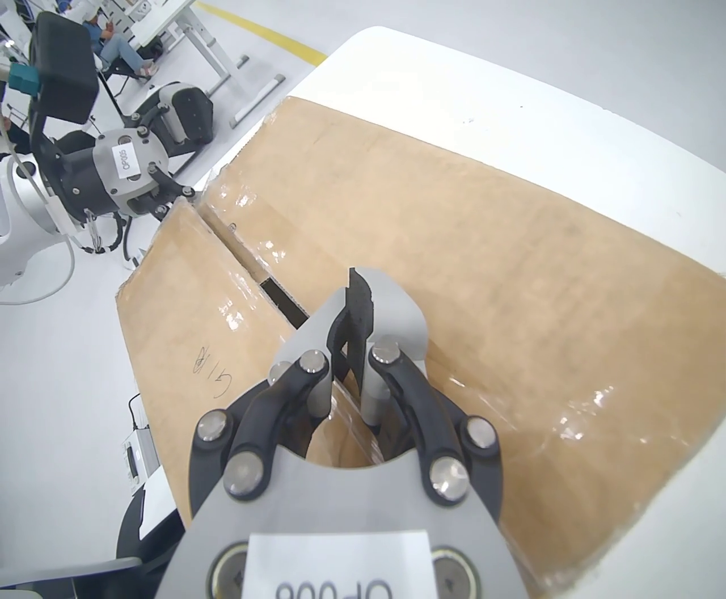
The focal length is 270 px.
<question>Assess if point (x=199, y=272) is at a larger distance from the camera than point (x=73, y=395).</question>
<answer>no</answer>
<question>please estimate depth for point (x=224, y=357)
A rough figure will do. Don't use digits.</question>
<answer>sixteen centimetres</answer>
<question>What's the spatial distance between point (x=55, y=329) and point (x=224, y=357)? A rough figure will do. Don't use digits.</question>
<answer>two hundred seventy-one centimetres</answer>
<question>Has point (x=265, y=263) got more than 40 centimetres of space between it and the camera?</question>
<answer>no</answer>
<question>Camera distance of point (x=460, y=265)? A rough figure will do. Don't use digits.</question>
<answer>twelve centimetres</answer>
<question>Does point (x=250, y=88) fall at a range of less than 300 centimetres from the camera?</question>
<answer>yes</answer>
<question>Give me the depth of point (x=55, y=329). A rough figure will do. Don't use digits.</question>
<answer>one hundred eighty-five centimetres</answer>
